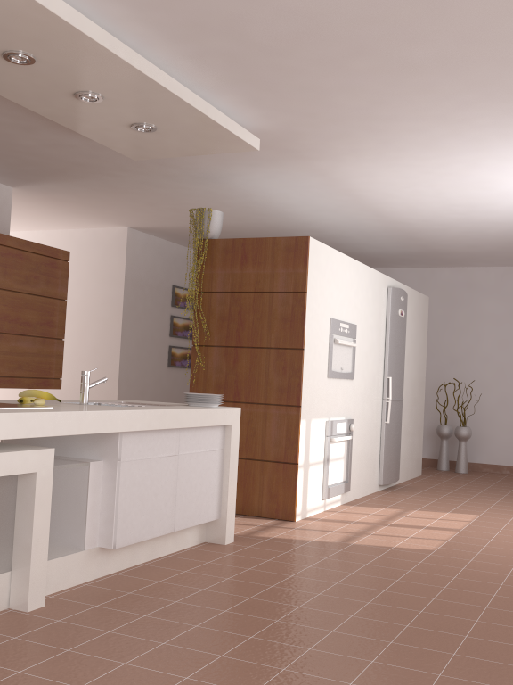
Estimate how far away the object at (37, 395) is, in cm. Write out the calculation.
Edge pixels: (19, 397), (60, 400)
Physical size ≈ 19.7 cm
Size in pixels = √((60 − 19)² + (400 − 397)²) = 41 px
Focal length ≈ 790 px
Distance = focal length × physical size ÷ size in pixels = 790 × 19.7 ÷ 41 = 379.6 cm
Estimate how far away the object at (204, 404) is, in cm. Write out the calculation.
Edge pixels: (186, 404), (222, 405)
Physical size ≈ 21.2 cm
Size in pixels = √((222 − 186)² + (405 − 404)²) = 36 px
Distance = focal length × physical size ÷ size in pixels = 790 × 21.2 ÷ 36 = 465.2 cm
